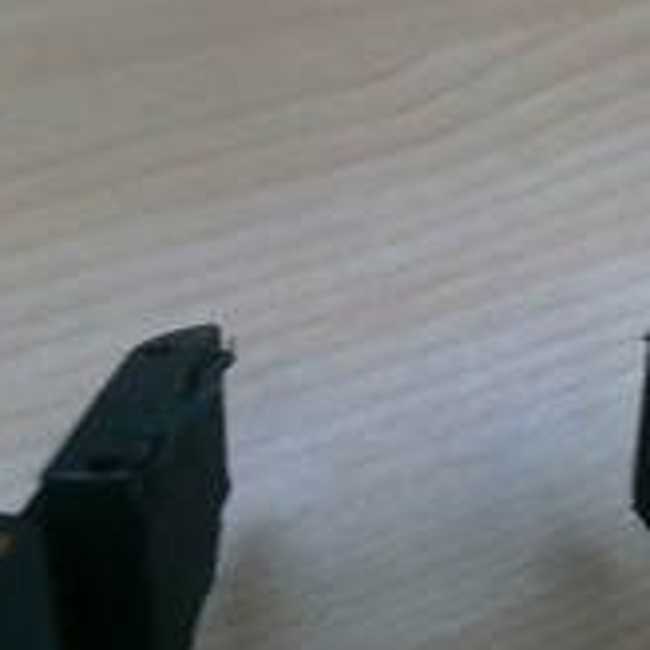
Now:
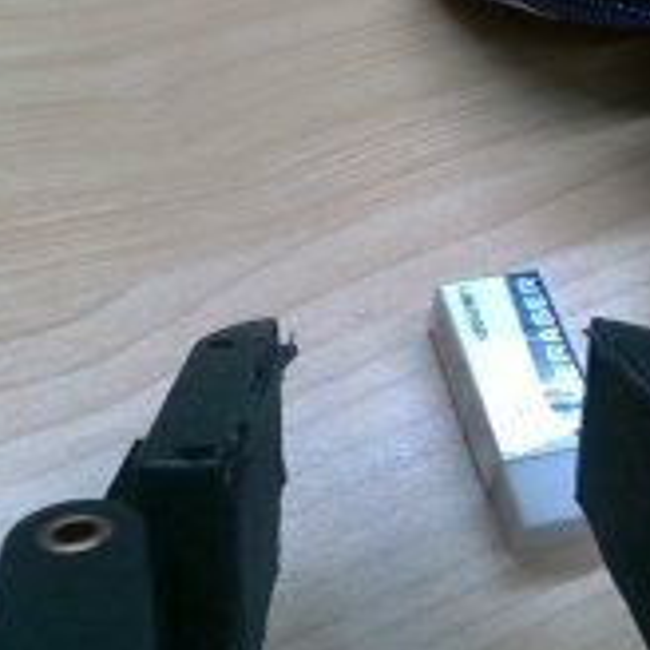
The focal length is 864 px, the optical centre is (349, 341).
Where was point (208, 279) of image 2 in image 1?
[494, 51]
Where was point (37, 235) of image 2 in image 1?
[335, 15]
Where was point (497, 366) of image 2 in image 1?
out of view
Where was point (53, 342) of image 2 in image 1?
[364, 96]
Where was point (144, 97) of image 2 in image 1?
out of view
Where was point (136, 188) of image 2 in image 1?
out of view
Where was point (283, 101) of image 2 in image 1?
out of view
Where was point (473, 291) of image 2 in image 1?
out of view
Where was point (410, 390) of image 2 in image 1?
out of view
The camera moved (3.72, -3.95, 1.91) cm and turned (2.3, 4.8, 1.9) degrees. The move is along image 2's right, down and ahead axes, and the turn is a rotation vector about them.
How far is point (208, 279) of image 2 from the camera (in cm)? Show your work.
Match in image 1: (494, 51)
Lens distortion: small
Corrected for the turn = (494, 51) rotated by (-2.3, -4.8, -1.9) degrees = (410, 88)
Parallax in x = 410 - 208 = 202 px
Pixels from centre = 410 - 349 = 61 px
Depth = (focal length × move right - pixels from centre × move ahead) / parallax = (864 × 3.72 - 61 × 1.91) / 202 = (3214.08 - 116.51) / 202 = 3097.57 / 202 = 15.3 cm
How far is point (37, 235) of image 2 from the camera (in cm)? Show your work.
Match in image 1: (335, 15)
Lens distortion: small
Corrected for the turn = (335, 15) rotated by (-2.3, -4.8, -1.9) degrees = (253, 54)
Parallax in x = 253 - 37 = 216 px
Pixels from centre = 253 - 349 = -96 px
Depth = (focal length × move right - pixels from centre × move ahead) / parallax = (864 × 3.72 - (-96) × 1.91) / 216 = (3214.08 - (-183.36)) / 216 = 3397.44 / 216 = 15.7 cm
